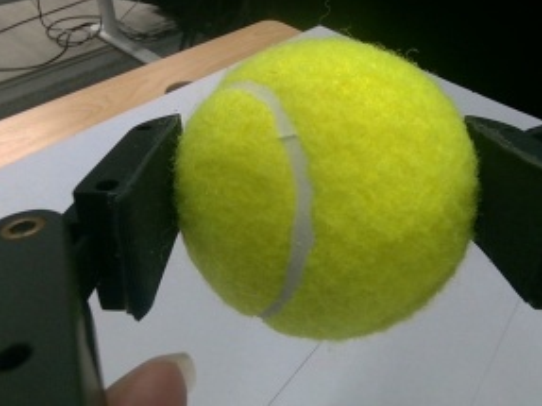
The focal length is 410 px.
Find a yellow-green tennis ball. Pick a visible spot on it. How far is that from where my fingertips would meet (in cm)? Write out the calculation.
Where the fingertips would meet: pixel (312, 161), depth ≈ 10.8 cm
Yellow-green tennis ball: pixel (325, 182), depth ≈ 8.1 cm
Forward = object depth - fingertip depth = 8.1 - 10.8 = -2.7 cm
Right of the fingertips ≈ 0.1 cm
Down from the fingertips ≈ 0.5 cm
Straight-line distance = sqrt(forward^2 + right^2 + down^2) = sqrt((-2.7)^2 + 0.1^2 + 0.5^2) = 2.7 cm
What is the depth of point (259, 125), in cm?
8.4
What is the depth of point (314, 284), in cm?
8.5
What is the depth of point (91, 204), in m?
0.075
